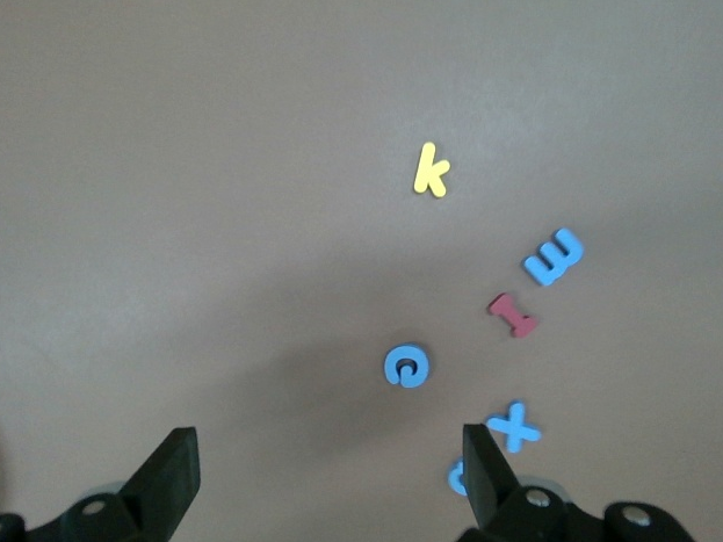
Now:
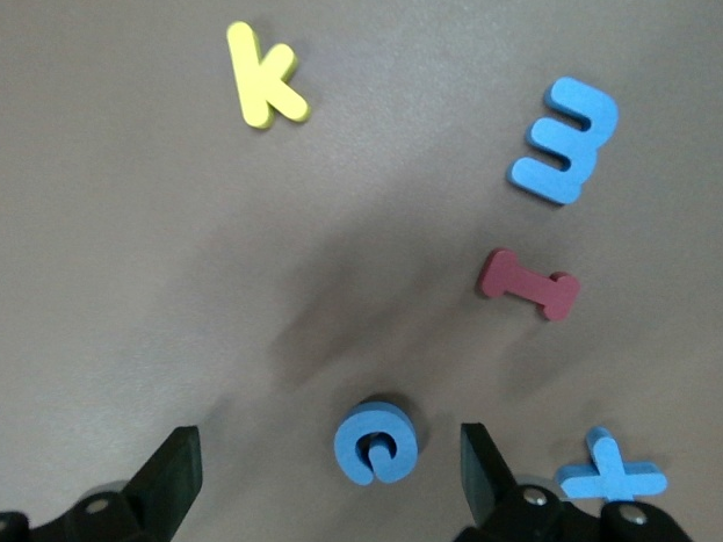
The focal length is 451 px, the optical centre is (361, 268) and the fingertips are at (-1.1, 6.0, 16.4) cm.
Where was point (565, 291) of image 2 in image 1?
[528, 325]
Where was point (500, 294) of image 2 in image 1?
[497, 315]
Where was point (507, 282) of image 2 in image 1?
[502, 310]
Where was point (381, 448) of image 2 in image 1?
[408, 368]
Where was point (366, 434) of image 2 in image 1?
[404, 358]
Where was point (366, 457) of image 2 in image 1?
[399, 370]
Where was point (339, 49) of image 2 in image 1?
[470, 172]
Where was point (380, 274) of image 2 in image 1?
[443, 282]
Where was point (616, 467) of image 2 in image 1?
[519, 420]
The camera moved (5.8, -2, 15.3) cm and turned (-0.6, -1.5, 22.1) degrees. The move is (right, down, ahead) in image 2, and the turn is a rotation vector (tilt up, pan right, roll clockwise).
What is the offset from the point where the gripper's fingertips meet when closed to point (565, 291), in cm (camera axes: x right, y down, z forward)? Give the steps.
Match in image 1: (528, 325)
Lens distortion: small
Corrected for the turn = (528, 325) rotated by (0.6, 1.5, -22.1) degrees = (550, 251)
Parallax in y = 251 - 291 = -40 px
Pixels from centre = 251 - 268 = -17 px
Depth = (focal length × move down - pixels from centre × move ahead) / parallax = (451 × (-2) - (-17) × 15.3) / (-40) = (-902 - (-260.1)) / (-40) = -641.9 / (-40) = 16.0 cm
Right of the camera = (x - centre x) × depth / focal length = (565 - 361) × 16.0 / 451 = 7.2 cm
Down from the camera = (y - centre y) × depth / focal length = (291 - 268) × 16.0 / 451 = 0.8 cm
From the fingertips = (right, down, depth) - fingertips = (7.2, 0.8, 16.0) - (-1.1, 6.0, 16.4) = (8.3, -5.2, -0.4) cm
Between the fingers? no
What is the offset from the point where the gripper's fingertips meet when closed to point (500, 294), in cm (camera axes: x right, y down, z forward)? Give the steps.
Match in image 1: (497, 315)
Lens distortion: small
Corrected for the turn = (497, 315) rotated by (0.6, 1.5, -22.1) degrees = (517, 253)
Parallax in y = 253 - 294 = -41 px
Pixels from centre = 253 - 268 = -15 px
Depth = (focal length × move down - pixels from centre × move ahead) / parallax = (451 × (-2) - (-15) × 15.3) / (-41) = (-902 - (-229.5)) / (-41) = -672.5 / (-41) = 16.4 cm
Right of the camera = (x - centre x) × depth / focal length = (500 - 361) × 16.4 / 451 = 5.1 cm
Down from the camera = (y - centre y) × depth / focal length = (294 - 268) × 16.4 / 451 = 0.9 cm
From the fingertips = (right, down, depth) - fingertips = (5.1, 0.9, 16.4) - (-1.1, 6.0, 16.4) = (6.2, -5.1, 0.0) cm
Between the fingers? no
